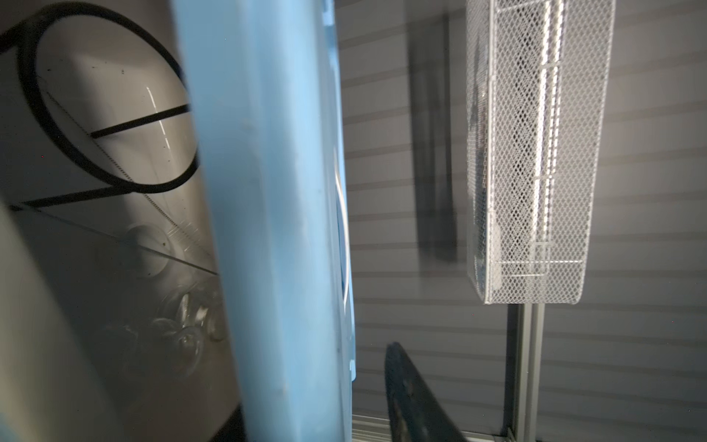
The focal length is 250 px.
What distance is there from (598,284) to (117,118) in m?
0.684

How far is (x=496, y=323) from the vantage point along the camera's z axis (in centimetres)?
46.7

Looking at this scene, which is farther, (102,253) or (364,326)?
(364,326)

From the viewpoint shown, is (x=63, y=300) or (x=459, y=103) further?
(x=459, y=103)

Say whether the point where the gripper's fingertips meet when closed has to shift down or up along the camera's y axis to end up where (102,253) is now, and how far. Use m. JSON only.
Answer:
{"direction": "up", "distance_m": 0.020}

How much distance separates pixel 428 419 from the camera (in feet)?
0.200

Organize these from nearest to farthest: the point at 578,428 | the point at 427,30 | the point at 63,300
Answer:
the point at 63,300 < the point at 427,30 < the point at 578,428

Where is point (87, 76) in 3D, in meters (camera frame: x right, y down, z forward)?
(-0.214, -0.110, 0.209)

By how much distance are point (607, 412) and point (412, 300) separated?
1.285 feet

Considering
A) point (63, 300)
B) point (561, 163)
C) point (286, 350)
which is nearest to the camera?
point (286, 350)

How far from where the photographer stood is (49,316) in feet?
0.583

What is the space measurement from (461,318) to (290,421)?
0.517 m

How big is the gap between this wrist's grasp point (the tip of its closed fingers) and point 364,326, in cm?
48.3

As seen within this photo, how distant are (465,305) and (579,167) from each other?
0.951 ft

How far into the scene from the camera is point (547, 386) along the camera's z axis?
18.52 inches

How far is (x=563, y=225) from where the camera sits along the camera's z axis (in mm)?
296

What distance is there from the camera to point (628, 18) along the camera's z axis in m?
0.321

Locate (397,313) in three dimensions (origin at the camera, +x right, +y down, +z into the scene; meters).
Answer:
(0.117, 0.191, 0.513)

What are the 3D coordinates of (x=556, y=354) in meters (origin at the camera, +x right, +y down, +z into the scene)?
(0.396, 0.239, 0.452)

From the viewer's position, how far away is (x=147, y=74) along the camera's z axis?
0.850 feet

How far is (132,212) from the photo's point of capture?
0.235m

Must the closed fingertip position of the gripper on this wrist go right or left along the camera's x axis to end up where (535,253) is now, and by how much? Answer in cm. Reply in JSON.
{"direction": "right", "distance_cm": 24.9}

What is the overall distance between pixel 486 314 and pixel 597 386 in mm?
224

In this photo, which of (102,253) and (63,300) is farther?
(102,253)

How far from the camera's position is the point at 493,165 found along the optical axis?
0.285m

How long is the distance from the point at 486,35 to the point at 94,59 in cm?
37.9

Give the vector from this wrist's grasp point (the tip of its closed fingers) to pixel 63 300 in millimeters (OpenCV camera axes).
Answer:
(-207, 10, 91)
